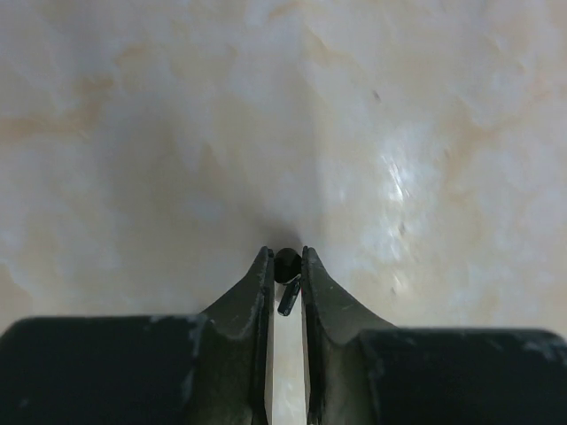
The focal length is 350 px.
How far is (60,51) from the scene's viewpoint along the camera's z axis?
120 millimetres

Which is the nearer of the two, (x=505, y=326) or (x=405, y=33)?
(x=505, y=326)

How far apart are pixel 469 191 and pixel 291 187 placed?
0.264 ft

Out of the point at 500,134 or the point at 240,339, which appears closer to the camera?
the point at 240,339

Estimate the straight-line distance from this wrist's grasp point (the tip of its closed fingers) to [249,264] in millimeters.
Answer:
18

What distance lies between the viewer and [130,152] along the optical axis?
0.13 metres

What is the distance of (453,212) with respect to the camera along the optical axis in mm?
156

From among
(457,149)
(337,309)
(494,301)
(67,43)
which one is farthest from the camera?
(494,301)

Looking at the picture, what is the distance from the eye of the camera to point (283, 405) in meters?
0.18

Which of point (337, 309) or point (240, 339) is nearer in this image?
point (240, 339)

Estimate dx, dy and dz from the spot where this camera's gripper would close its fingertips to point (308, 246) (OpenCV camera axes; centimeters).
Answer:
(0.8, -0.5, 0.2)

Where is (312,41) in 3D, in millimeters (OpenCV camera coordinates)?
(9, -64, 129)

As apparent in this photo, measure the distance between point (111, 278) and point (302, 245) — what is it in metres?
0.08

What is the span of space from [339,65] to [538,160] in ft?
0.33

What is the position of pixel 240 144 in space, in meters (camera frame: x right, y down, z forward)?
(-0.019, -0.027, 0.136)

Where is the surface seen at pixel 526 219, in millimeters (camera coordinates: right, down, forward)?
(112, 3, 161)

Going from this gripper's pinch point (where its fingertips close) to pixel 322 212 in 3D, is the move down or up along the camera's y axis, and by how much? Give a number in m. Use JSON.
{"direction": "up", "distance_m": 0.020}

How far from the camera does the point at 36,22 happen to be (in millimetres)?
117

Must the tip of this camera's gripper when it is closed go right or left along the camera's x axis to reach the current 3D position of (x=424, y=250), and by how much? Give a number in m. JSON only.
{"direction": "right", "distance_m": 0.062}

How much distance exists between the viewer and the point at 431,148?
14.6 cm

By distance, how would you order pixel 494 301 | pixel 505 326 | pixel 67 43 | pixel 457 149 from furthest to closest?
pixel 494 301 > pixel 457 149 > pixel 67 43 > pixel 505 326

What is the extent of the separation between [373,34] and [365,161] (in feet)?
0.16

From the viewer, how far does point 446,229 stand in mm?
158

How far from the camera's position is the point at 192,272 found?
0.15 m

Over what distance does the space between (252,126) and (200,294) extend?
0.250 feet

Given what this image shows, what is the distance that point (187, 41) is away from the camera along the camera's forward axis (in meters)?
0.12

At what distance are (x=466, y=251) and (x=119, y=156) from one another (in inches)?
6.20
